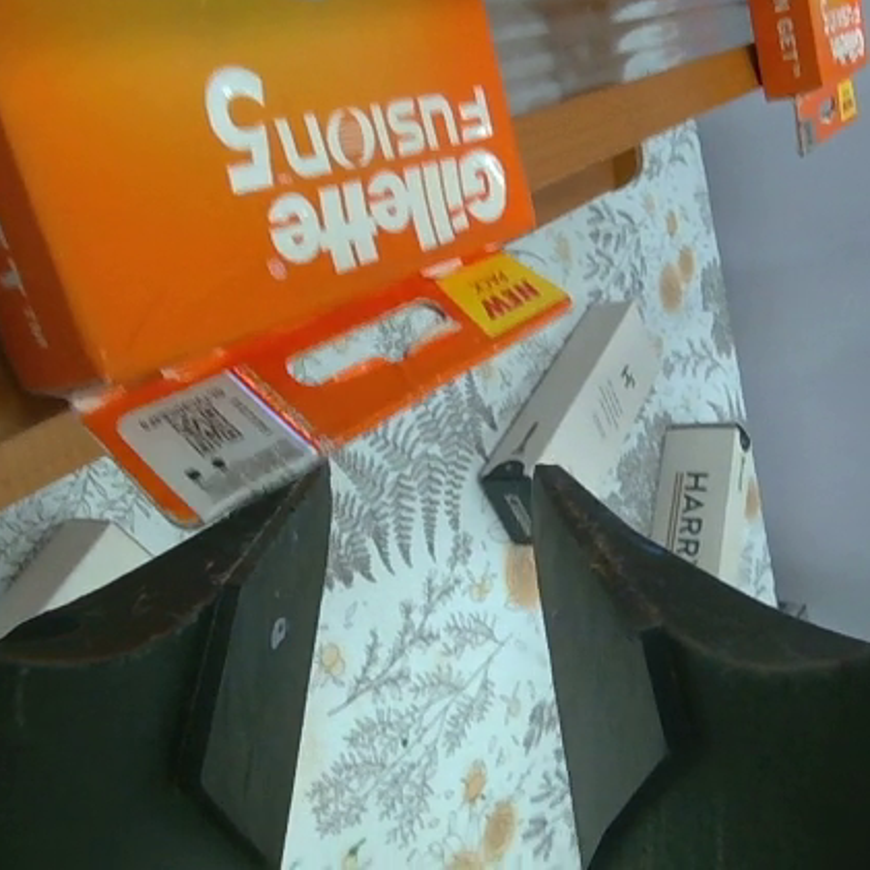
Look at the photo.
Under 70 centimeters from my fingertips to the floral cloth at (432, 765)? yes
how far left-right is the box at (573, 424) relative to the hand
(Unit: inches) right 3.0 inches
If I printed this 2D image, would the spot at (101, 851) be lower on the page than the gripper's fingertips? yes
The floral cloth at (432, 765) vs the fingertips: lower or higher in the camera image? lower
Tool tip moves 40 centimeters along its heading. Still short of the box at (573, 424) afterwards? no
